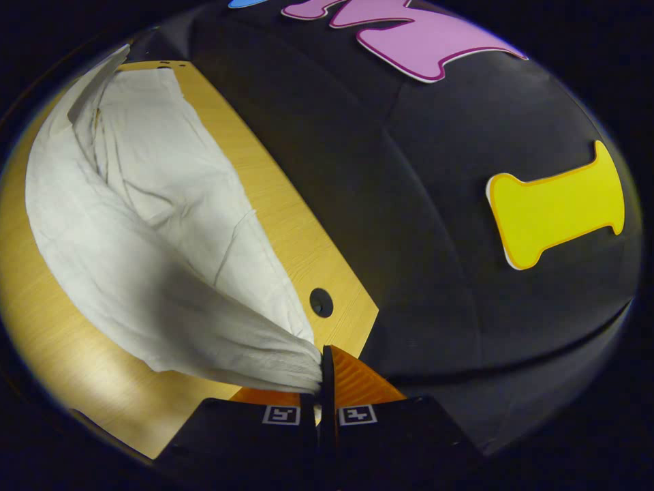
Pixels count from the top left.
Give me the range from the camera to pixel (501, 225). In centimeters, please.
Maybe 20.6 centimeters.
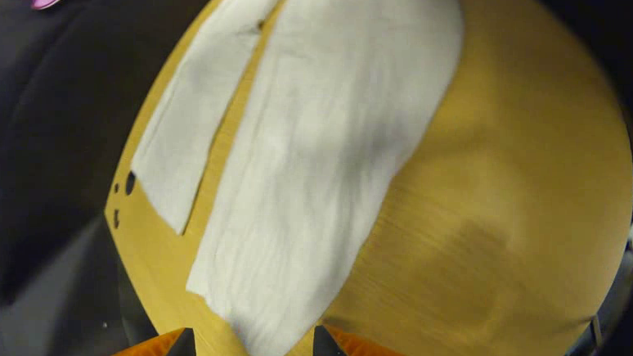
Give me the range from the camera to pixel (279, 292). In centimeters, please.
Maybe 18.3 centimeters.
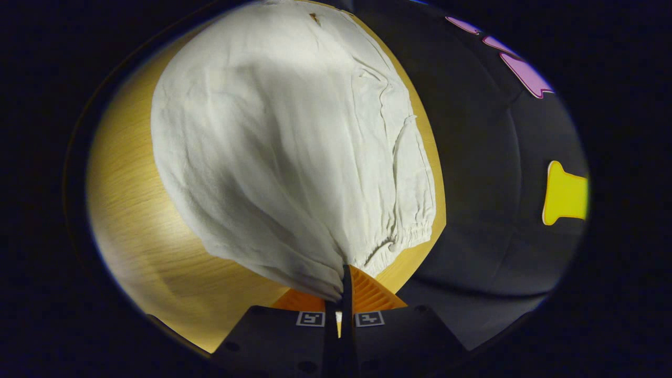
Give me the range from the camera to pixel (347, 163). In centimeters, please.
Maybe 15.1 centimeters.
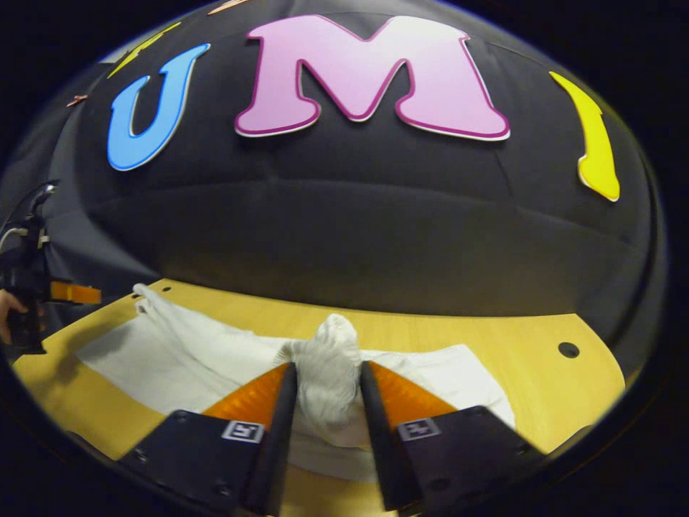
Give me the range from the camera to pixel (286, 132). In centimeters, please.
Maybe 27.8 centimeters.
